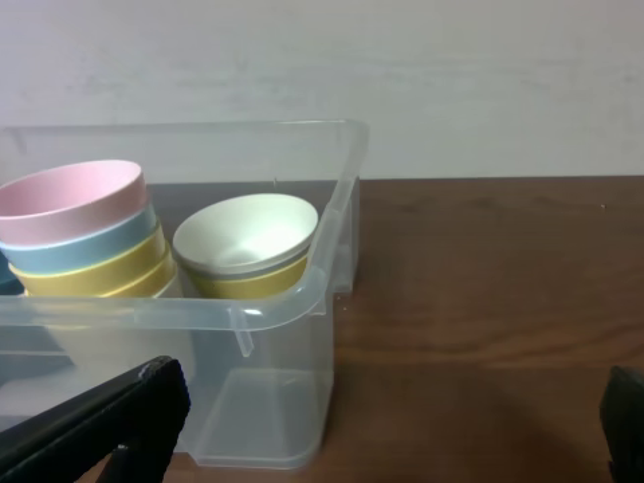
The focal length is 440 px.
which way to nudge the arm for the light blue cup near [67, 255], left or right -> left
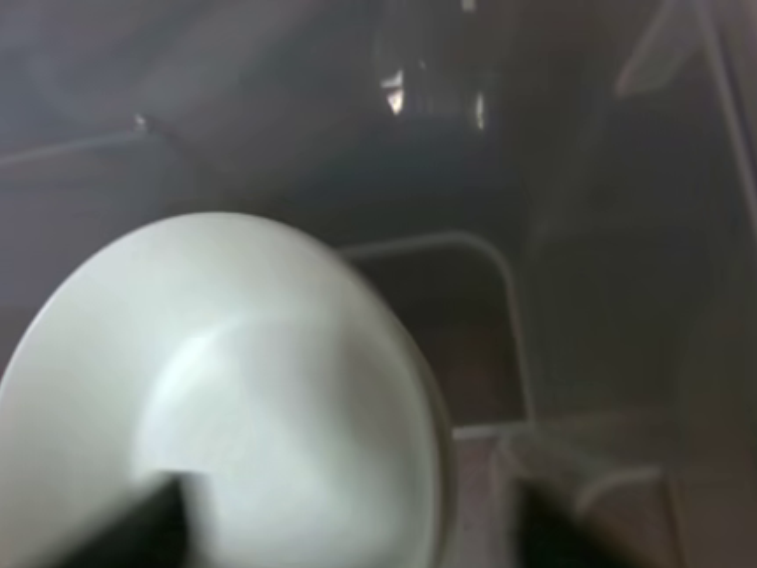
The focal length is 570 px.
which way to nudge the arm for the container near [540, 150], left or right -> right
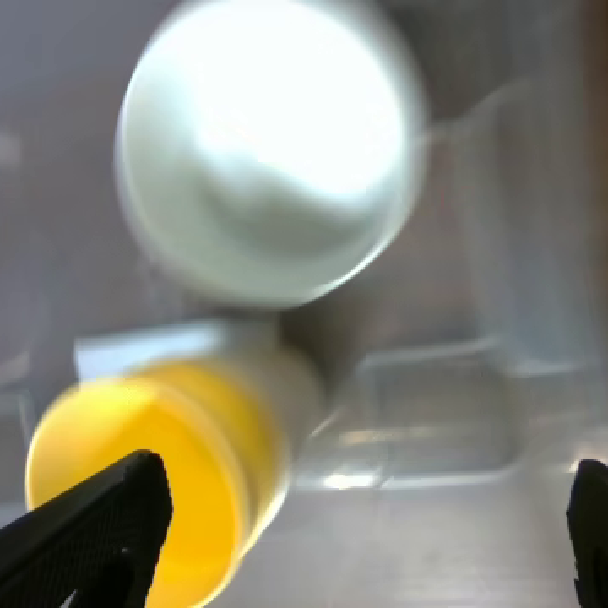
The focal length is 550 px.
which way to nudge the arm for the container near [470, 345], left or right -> right
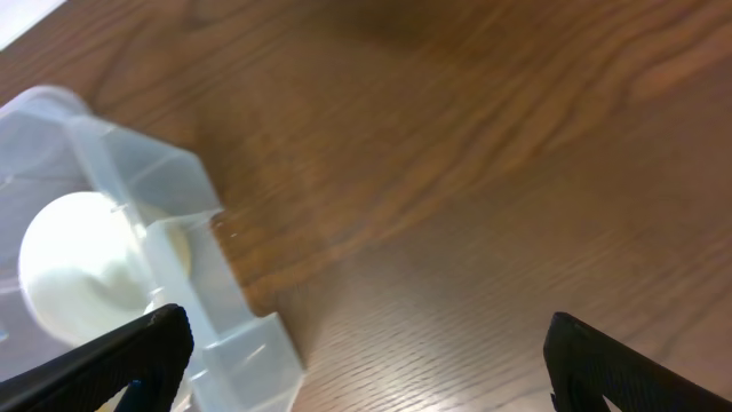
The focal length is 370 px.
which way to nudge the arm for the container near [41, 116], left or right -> left
